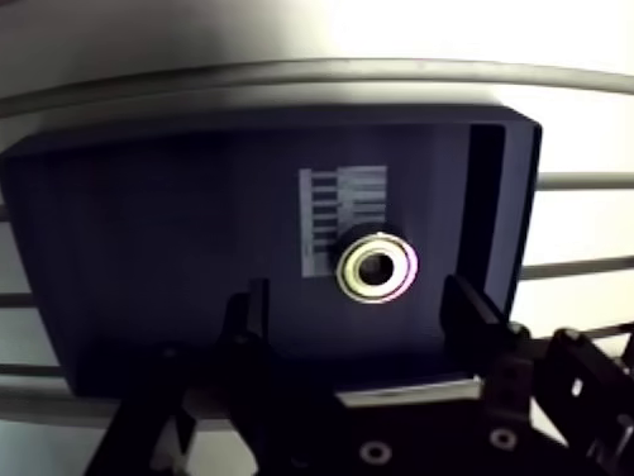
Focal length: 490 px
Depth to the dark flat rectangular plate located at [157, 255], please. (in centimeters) 20.5 centimeters
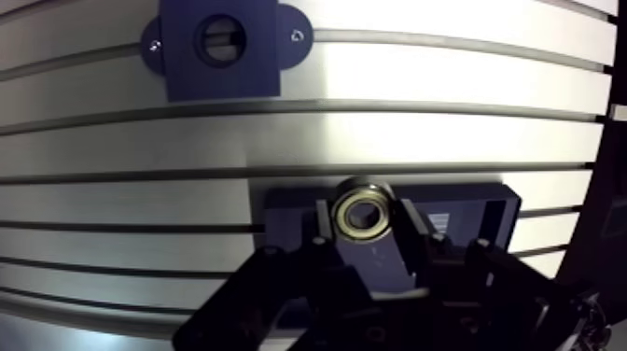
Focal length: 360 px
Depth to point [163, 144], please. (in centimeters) 25.8 centimeters
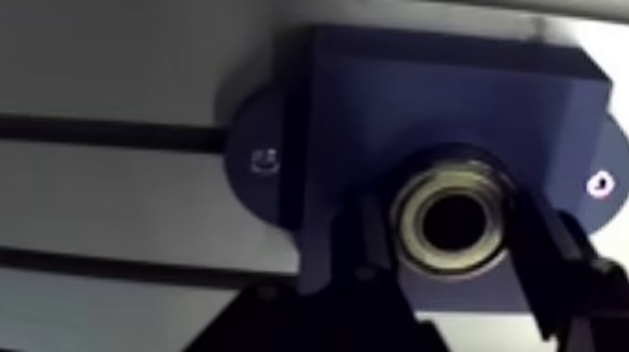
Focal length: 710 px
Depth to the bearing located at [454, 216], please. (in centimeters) 17.6 centimeters
